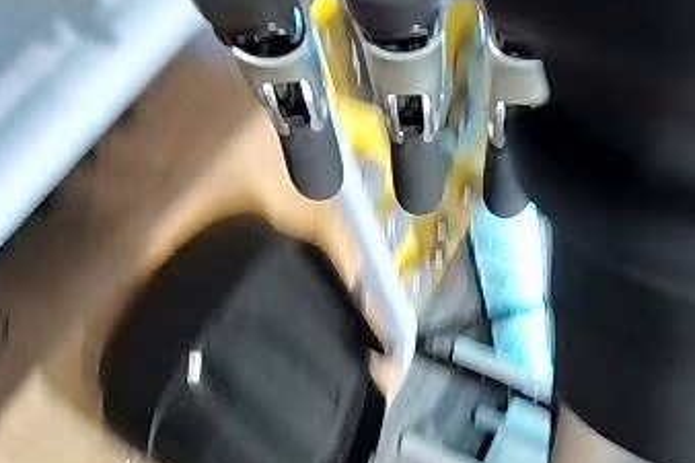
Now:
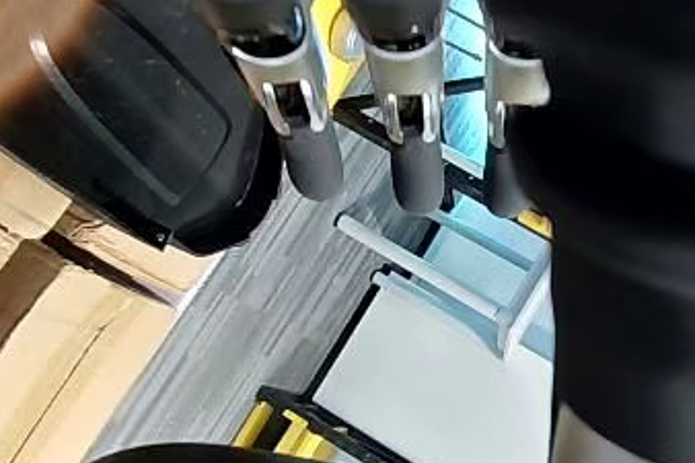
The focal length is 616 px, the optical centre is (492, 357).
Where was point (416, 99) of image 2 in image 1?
on the gripper
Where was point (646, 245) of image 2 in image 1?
on the gripper
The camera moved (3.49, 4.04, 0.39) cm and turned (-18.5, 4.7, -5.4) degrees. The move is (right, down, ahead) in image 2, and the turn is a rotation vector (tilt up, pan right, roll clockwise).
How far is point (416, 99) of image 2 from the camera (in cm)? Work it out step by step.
Same point in image 1: it moves with the camera, so can't triangulate
Depth by eye: about 15.6 cm
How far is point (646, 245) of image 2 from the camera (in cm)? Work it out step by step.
Same point in image 1: it moves with the camera, so can't triangulate
Depth by eye: about 6.2 cm
